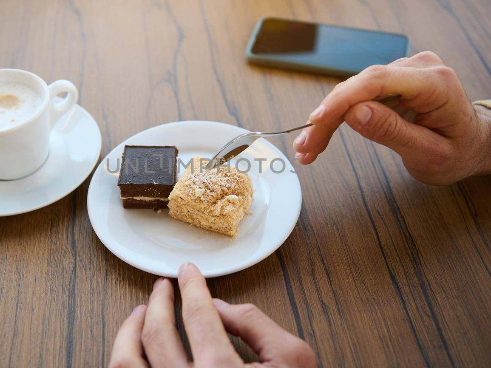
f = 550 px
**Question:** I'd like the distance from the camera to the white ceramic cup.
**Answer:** It's 40.0 cm away.

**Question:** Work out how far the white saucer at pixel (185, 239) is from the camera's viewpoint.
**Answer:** Looks like 39.5 cm.

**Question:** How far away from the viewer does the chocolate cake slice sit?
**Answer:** Maybe 40.5 cm.

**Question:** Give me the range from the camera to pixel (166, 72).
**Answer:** 53.5 cm from the camera.

